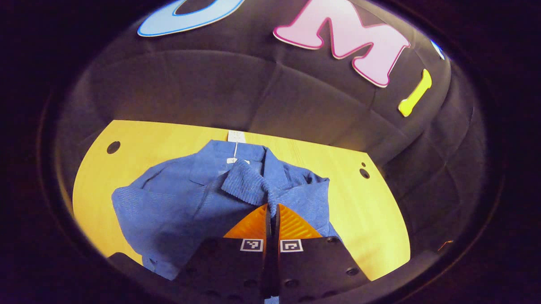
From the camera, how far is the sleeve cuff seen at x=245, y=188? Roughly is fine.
It's roughly 181 millimeters from the lens.
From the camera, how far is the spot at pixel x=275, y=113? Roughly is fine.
It's roughly 396 millimeters from the lens.
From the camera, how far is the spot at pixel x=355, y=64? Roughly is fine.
It's roughly 248 millimeters from the lens.
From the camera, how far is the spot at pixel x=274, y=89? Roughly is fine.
It's roughly 326 millimeters from the lens.
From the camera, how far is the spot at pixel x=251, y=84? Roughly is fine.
It's roughly 313 millimeters from the lens.
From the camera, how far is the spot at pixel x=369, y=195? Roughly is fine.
It's roughly 369 millimeters from the lens.
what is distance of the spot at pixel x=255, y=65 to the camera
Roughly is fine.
Roughly 269 millimeters from the viewpoint.
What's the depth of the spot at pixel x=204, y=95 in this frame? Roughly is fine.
Roughly 318 millimeters from the viewpoint.
